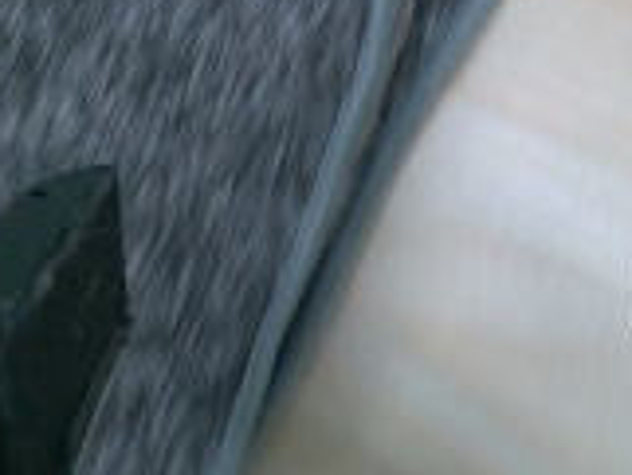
In this picture, how far from the camera is the point at [186, 465]?
roughly 14.6 centimetres
Camera-to-point at [147, 100] range?
roughly 17.1 centimetres
what depth is the point at [29, 425] at
roughly 7.3 centimetres
